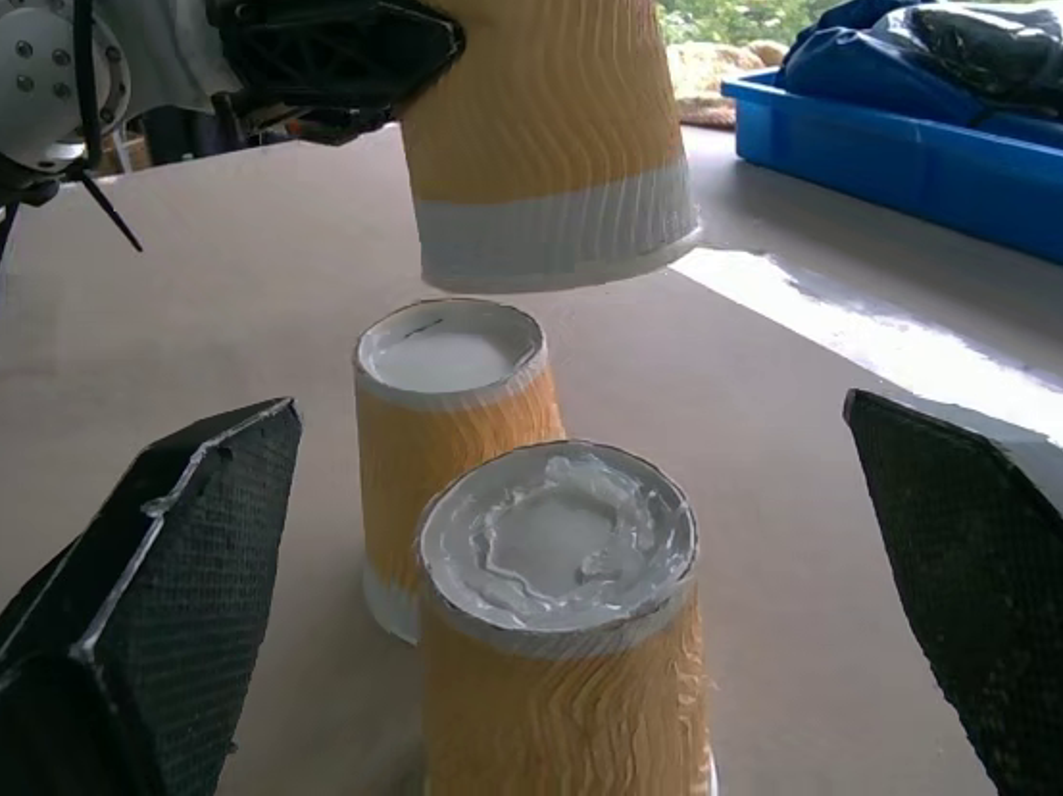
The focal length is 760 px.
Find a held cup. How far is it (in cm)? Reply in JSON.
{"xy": [543, 87], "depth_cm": 18.6}
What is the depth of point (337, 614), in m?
0.23
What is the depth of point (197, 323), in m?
0.41
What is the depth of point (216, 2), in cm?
20.3
